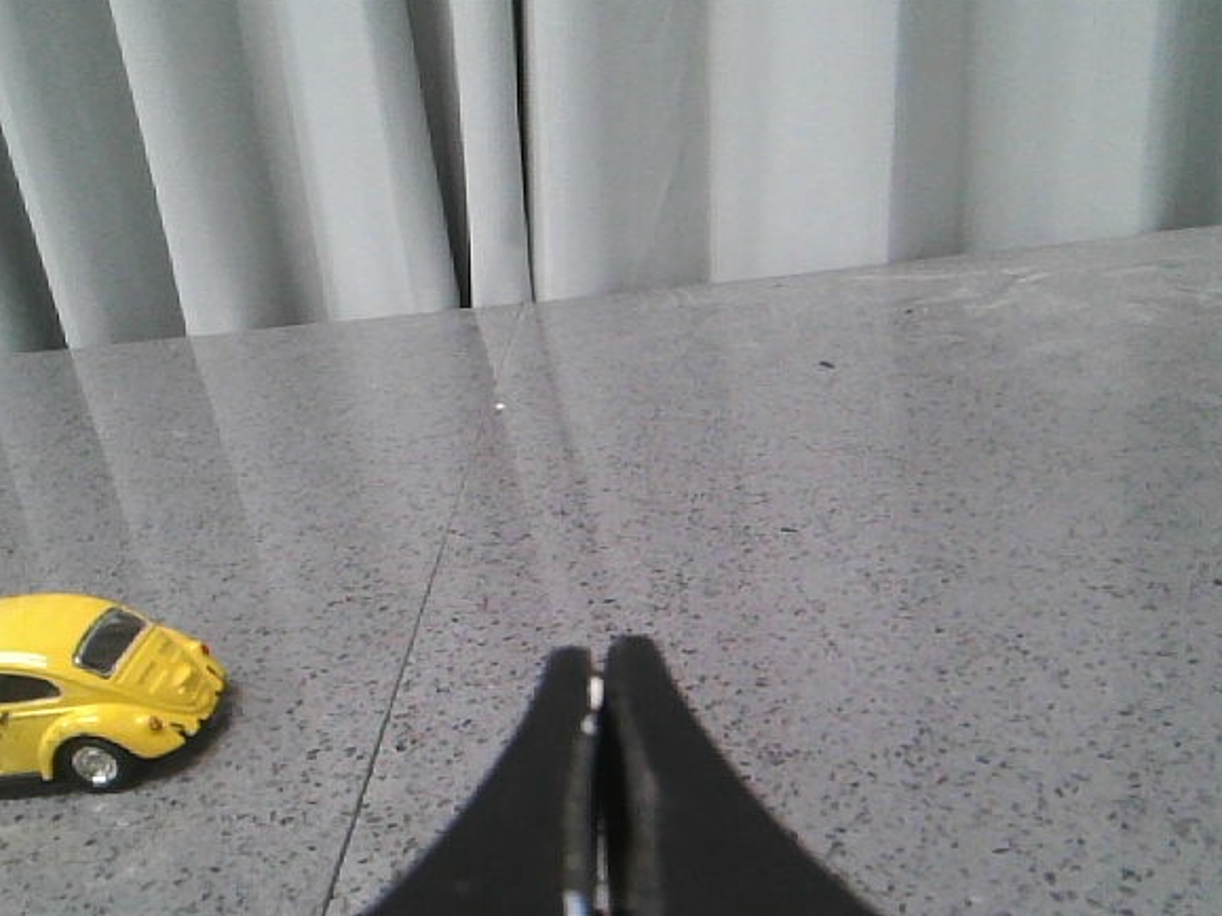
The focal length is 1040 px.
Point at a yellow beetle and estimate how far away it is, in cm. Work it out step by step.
Pixel: (70, 687)
Endpoints: (69, 777), (82, 596)
Apparent size = sqrt((82 - 69)^2 + (777 - 596)^2) = 181 px
Real size: about 4.7 cm
Distance = focal length * real size / apparent size = 1040 * 4.7 / 181 = 27.0 cm
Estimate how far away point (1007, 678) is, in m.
0.271
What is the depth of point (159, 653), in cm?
28.3
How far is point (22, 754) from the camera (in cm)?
26.7
